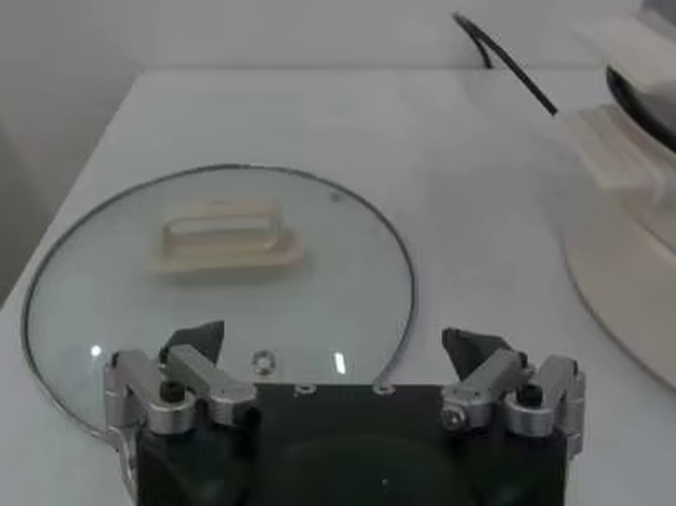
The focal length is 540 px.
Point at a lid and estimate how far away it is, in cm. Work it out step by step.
Location: (246, 246)
Edges: (22, 323), (405, 253)
Span in pixels = sqrt((405 - 22)^2 + (323 - 253)^2) = 389 px
Real span ≈ 28.0 cm
Depth = focal length * real span / span in pixels = 540 * 28.0 / 389 = 38.9 cm
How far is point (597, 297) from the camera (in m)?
0.37
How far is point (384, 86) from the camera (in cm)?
65.3
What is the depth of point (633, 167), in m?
0.29
